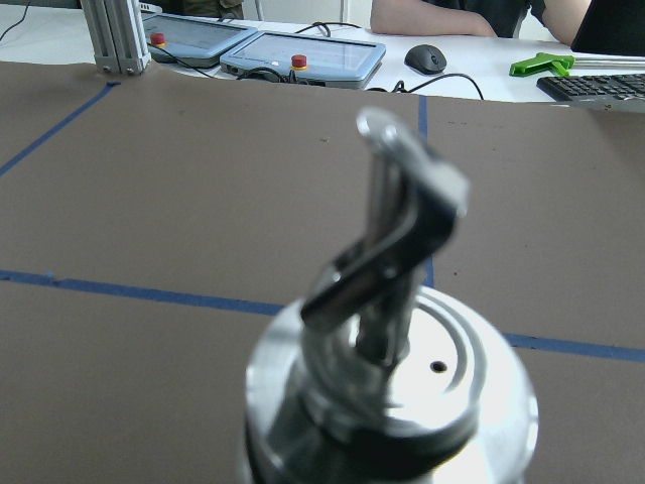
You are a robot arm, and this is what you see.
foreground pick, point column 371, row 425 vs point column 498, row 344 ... point column 371, row 425
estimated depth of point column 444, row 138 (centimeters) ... 52.1
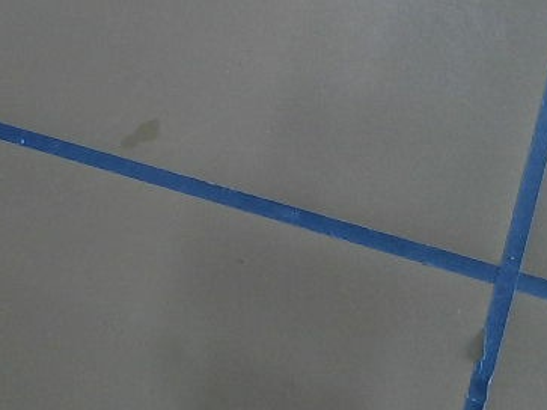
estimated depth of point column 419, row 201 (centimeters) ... 38.5
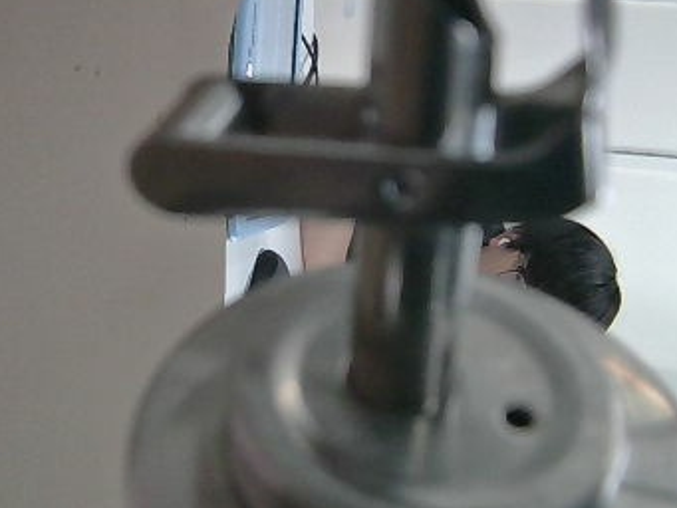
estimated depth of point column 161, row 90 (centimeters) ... 51.5
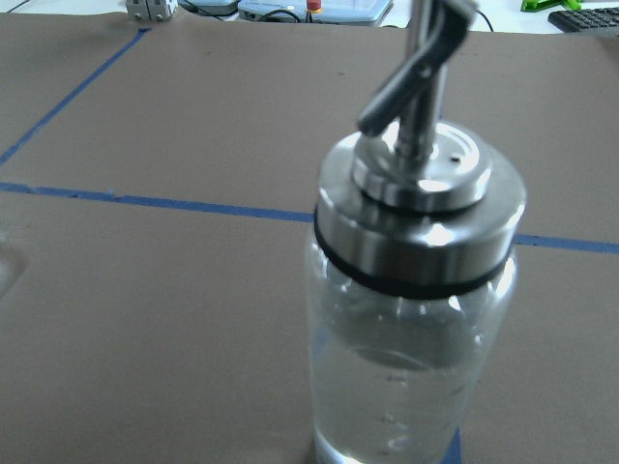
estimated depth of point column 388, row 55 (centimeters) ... 56.1
